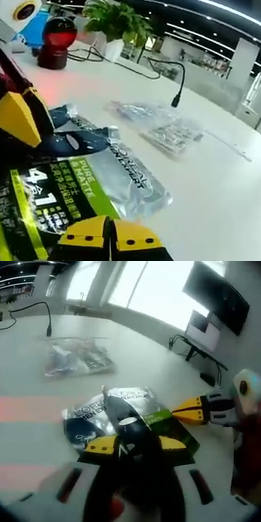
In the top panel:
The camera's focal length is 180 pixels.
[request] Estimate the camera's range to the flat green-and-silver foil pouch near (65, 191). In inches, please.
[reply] Roughly 5.2in.
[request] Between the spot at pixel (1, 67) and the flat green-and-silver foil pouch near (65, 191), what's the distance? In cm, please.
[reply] About 14.6cm.
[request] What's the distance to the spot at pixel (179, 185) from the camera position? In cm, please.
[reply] The depth is 20.2cm.
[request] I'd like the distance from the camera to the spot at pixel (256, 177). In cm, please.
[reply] Roughly 30.5cm.
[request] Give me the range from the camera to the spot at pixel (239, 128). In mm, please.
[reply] 634mm or so.
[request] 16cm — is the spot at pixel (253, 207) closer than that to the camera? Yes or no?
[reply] no
